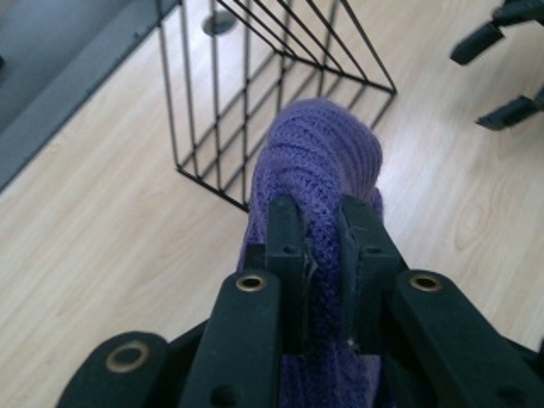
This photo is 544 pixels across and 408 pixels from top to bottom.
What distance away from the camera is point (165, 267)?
13.94 inches

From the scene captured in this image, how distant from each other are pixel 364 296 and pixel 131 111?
44.1cm

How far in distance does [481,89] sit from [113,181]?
1.316ft

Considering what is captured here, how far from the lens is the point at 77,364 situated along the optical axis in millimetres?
332

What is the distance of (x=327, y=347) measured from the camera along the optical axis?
9.2 cm

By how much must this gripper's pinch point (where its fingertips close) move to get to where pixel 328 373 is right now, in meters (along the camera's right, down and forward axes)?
(0.002, 0.036, -0.020)

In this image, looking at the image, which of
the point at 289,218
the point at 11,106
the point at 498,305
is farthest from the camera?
the point at 11,106

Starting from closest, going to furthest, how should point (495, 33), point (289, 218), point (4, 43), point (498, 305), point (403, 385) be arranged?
point (403, 385) → point (289, 218) → point (498, 305) → point (495, 33) → point (4, 43)

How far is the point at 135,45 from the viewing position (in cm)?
139.6

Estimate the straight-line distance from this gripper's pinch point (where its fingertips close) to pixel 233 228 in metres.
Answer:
0.249

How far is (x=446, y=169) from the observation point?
33.6cm

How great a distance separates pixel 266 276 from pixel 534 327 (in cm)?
28.9

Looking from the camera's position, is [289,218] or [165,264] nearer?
[289,218]

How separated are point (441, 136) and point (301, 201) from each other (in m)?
0.302

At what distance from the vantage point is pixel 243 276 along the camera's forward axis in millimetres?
72

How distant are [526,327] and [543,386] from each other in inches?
11.06

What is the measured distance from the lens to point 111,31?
1460 mm

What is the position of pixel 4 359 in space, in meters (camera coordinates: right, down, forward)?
(-0.254, 0.148, 0.349)

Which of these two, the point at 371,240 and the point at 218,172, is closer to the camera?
the point at 371,240

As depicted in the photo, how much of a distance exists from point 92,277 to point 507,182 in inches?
15.70

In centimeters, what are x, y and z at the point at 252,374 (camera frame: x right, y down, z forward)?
(-0.3, 2.3, 5.0)

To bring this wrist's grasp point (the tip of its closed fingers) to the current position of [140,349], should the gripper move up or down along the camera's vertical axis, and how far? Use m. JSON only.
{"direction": "down", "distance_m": 0.017}

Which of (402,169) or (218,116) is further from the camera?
(218,116)

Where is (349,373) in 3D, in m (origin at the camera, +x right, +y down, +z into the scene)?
(0.020, 0.043, 0.094)

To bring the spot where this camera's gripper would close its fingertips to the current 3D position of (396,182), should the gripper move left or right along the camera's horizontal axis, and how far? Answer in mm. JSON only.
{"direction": "right", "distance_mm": 104}

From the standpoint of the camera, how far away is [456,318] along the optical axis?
0.060 m

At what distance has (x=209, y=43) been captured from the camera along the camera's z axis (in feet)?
1.559
